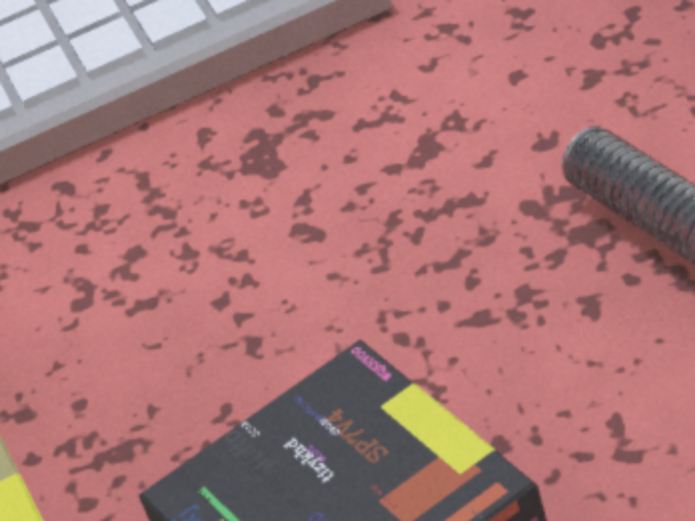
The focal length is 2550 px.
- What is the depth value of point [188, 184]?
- 660 mm
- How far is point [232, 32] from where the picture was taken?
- 679 mm
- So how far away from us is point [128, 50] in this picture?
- 678 mm
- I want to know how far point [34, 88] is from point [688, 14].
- 172 mm
